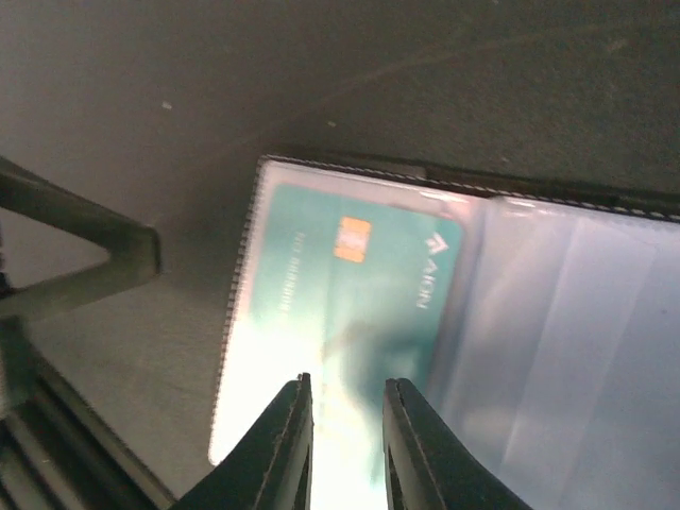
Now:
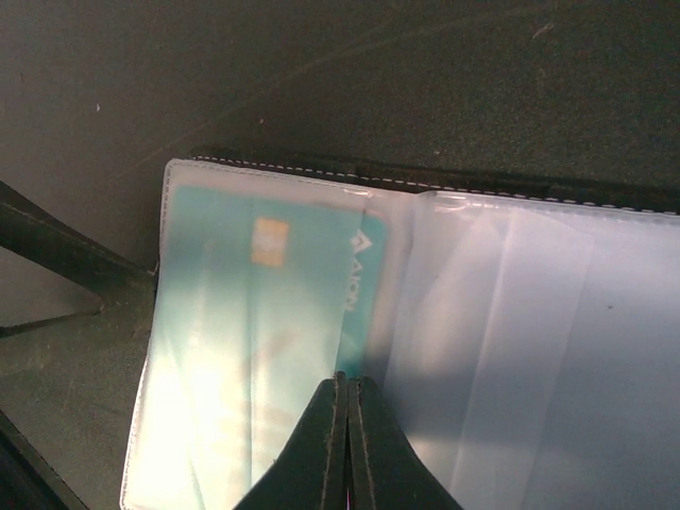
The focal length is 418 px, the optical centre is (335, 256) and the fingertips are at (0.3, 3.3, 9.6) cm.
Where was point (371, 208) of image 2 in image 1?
[447, 212]
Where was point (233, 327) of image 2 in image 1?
[314, 313]
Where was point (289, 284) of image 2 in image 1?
[368, 278]
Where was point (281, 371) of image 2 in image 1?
[356, 358]
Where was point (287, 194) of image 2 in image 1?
[371, 196]
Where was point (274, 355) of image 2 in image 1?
[351, 342]
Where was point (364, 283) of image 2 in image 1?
[438, 283]
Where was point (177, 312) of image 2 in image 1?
[264, 295]
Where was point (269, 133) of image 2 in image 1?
[338, 135]
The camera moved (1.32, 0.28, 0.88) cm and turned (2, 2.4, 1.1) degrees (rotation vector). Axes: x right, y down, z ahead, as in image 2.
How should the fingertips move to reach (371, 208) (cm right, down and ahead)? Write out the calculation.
In image 1: (447, 212)
Lens distortion: small
With the camera's turn undone = (447, 212) rotated by (-2, -2.4, -1.1) degrees = (427, 225)
Disparity in x = 427 - 371 = 56 px
Pixels from centre = 427 - 335 = 92 px
Depth = (focal length · move right - pixels from centre · move ahead) / disparity = (418 · 1.32 - 92 · 0.88) / 56 = (551.76 - 80.96) / 56 = 470.8 / 56 = 8.4 cm
Right of the camera = (x - centre x) · depth / focal length = (371 - 335) · 8.4 / 418 = 0.7 cm
Down from the camera = (y - centre y) · depth / focal length = (208 - 256) · 8.4 / 418 = -1.0 cm
Offset = (right, down, depth) - fingertips = (0.7, -1.0, 8.4) - (0.3, 3.3, 9.6) = (0.4, -4.3, -1.2) cm
Would closing now pinch that exact spot? no
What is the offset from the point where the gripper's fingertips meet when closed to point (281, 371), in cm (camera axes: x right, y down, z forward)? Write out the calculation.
In image 1: (356, 358)
Lens distortion: small
With the camera's turn undone = (356, 358) rotated by (-2, -2.4, -1.1) degrees = (341, 373)
Disparity in x = 341 - 281 = 60 px
Pixels from centre = 341 - 335 = 6 px
Depth = (focal length · move right - pixels from centre · move ahead) / disparity = (418 · 1.32 - 6 · 0.88) / 60 = (551.76 - 5.28) / 60 = 546.48 / 60 = 9.1 cm
Right of the camera = (x - centre x) · depth / focal length = (281 - 335) · 9.1 / 418 = -1.2 cm
Down from the camera = (y - centre y) · depth / focal length = (371 - 256) · 9.1 / 418 = 2.5 cm
Offset = (right, down, depth) - fingertips = (-1.2, 2.5, 9.1) - (0.3, 3.3, 9.6) = (-1.5, -0.8, -0.5) cm
Would closing now pinch that exact spot? yes
